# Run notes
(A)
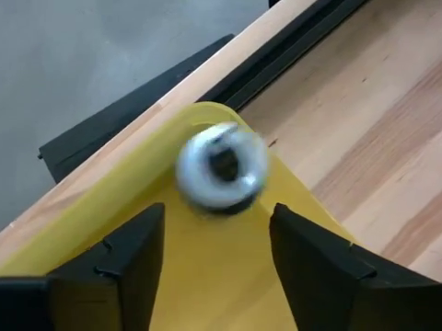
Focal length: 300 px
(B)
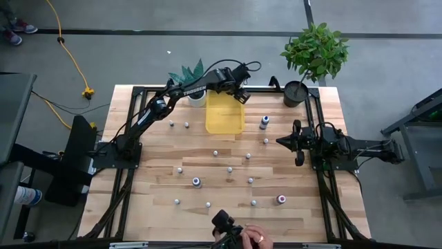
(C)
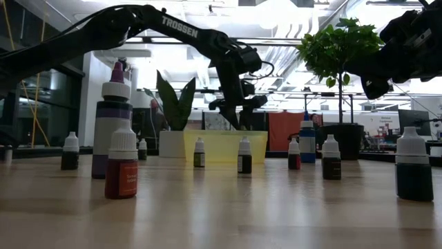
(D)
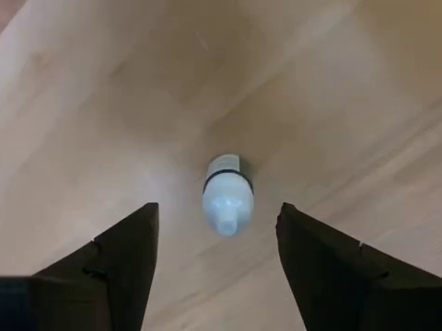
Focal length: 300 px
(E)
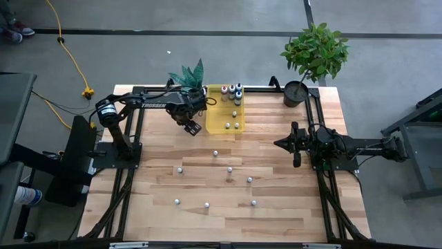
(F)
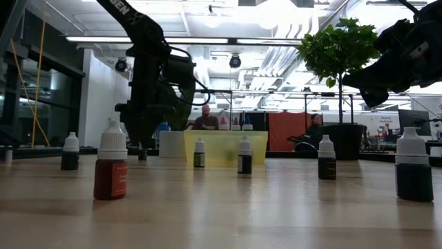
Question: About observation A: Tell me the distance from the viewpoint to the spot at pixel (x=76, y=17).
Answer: 113.4 cm

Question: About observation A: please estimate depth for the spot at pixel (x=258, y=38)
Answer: 20.8 cm

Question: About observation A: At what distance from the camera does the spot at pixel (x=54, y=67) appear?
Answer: 109.2 cm

